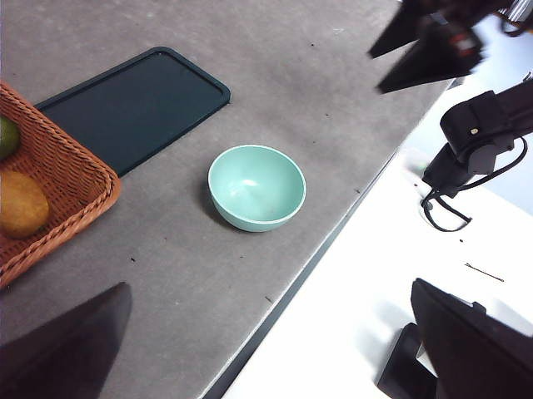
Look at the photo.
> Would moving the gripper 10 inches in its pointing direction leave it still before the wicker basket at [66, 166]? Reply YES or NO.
YES.
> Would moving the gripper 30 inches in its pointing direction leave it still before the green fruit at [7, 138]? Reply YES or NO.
NO.
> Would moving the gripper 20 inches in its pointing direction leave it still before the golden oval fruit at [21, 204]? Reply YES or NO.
NO.
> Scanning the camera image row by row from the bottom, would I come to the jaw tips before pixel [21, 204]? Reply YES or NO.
YES.
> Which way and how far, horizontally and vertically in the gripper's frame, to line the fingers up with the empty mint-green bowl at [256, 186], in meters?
The gripper should go 0.024 meters left and 0.093 meters down.
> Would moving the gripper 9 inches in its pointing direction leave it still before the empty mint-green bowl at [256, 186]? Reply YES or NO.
YES.
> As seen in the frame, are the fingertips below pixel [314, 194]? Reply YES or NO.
YES.
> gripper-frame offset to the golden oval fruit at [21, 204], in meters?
Using the gripper's own axes, the move from the fingertips to the golden oval fruit at [21, 204] is 0.250 meters left, 0.064 meters down and 0.246 meters forward.
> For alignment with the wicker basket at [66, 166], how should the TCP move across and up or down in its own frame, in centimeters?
To line the gripper up with the wicker basket at [66, 166] in its own frame, it should move 23.5 centimeters left and 4.4 centimeters down.
